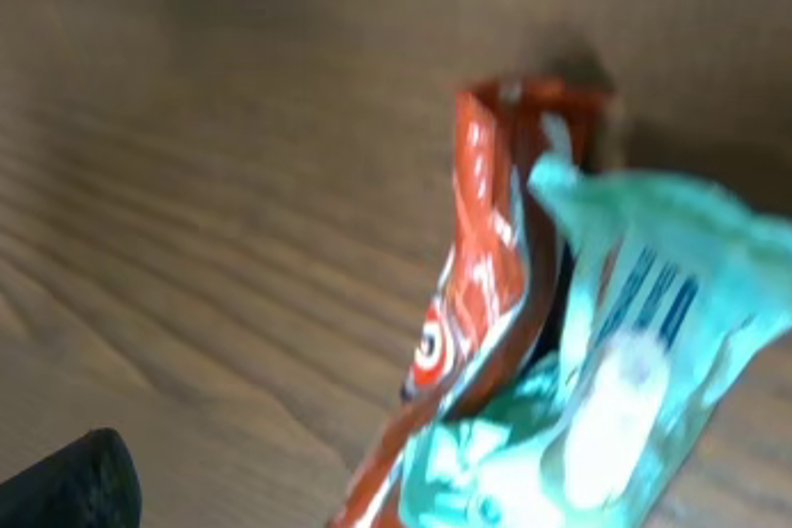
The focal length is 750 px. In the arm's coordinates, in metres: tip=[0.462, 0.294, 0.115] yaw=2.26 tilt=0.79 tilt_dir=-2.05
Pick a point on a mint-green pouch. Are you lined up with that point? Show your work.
Mint-green pouch: pixel (534, 481)
Going straight down, the gripper lands at: (616, 455)
Gap right in the image ≈ -0.019 m
Gap up in the image ≈ -0.005 m
Image right, in the arm's axes = (cos(yaw), sin(yaw)) = (cos(2.26), sin(2.26)) = (-0.636, 0.772)
Image up, in the arm's axes = (-sin(yaw), cos(yaw)) = (-0.772, -0.636)
Move = gap right · image right + gap up · image up = -0.019 · (-0.636, 0.772) + (-0.005) · (-0.772, -0.636) = (0.016, -0.011) m
Goal = tip + move = (0.462, 0.294) + (0.016, -0.011) = (0.478, 0.283) m
Distance to move = √(0.016² + (-0.011)²) = 0.019 m
Lined up (within 0.02 m)? 0.019 < 0.02, so yes
